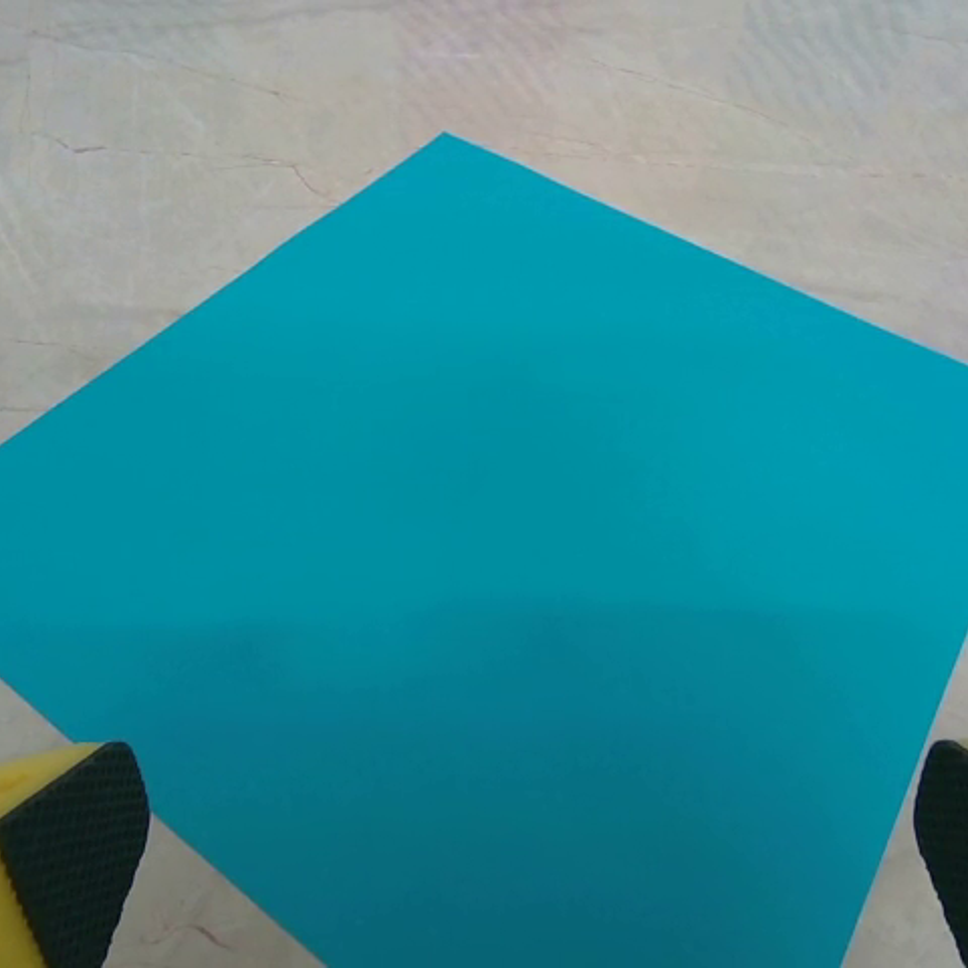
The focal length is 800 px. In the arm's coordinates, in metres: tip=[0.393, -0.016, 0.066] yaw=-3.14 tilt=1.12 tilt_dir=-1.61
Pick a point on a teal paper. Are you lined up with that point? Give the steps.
Teal paper: at (513, 569)
Spot straight below the gripper: (505, 879)
Gap right in the image ≈ 0.001 m
Gap up in the image ≈ 0.059 m
Image right, in the arm's axes = (cos(yaw), sin(yaw)) = (cos(-3.14), sin(-3.14)) = (-1.000, -0.002)
Image up, in the arm's axes = (-sin(yaw), cos(yaw)) = (0.002, -1.000)
Move = gap right · image right + gap up · image up = 0.001 · (-1.000, -0.002) + 0.059 · (0.002, -1.000) = (-0.001, -0.059) m
New position = tip + move = (0.393, -0.016) + (-0.001, -0.059) = (0.392, -0.075) m
Length of the move = √((-0.001)² + (-0.059)²) = 0.059 m
Lined up (within 0.02 m)? 0.059 ≥ 0.02, so no
